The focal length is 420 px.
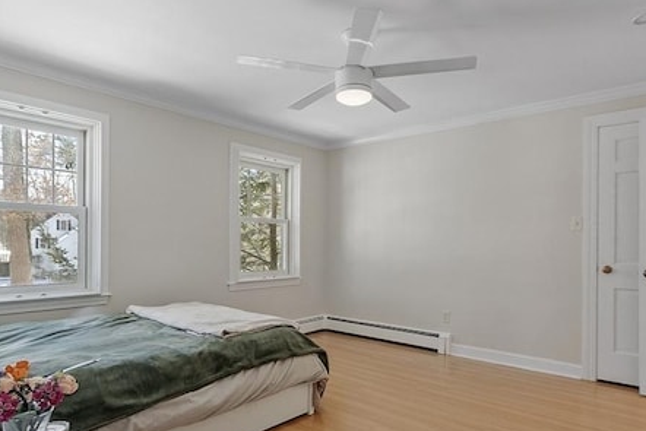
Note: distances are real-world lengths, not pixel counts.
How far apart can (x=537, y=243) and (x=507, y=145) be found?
38.9 inches

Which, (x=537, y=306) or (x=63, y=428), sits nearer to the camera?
(x=63, y=428)

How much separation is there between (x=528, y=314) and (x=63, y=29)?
4232mm

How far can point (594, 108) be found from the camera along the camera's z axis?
3.65 metres

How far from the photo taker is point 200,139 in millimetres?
4268

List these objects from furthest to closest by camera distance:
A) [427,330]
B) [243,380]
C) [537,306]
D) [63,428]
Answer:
[427,330], [537,306], [243,380], [63,428]

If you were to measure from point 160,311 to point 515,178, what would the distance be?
3.40 m

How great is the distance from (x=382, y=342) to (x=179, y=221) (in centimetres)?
264

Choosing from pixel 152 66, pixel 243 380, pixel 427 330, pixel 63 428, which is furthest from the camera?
pixel 427 330

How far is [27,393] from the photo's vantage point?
1.12 m

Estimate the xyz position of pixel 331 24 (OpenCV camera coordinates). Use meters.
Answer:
(0.05, -1.12, 2.59)

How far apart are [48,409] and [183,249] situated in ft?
9.73

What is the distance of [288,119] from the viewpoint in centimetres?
451

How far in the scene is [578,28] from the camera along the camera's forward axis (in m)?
2.59

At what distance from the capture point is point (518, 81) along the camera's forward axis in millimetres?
3403

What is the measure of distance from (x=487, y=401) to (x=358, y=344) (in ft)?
6.39

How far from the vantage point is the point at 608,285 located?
3.45m

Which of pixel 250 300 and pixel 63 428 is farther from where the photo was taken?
pixel 250 300

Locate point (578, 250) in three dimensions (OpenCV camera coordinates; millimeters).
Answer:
(2247, 317, 3631)

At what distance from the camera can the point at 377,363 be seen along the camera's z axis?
400 centimetres

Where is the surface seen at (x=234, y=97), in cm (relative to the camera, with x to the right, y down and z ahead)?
(-78, -104, 387)

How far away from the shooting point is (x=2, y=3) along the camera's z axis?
2442 mm

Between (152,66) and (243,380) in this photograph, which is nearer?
(243,380)
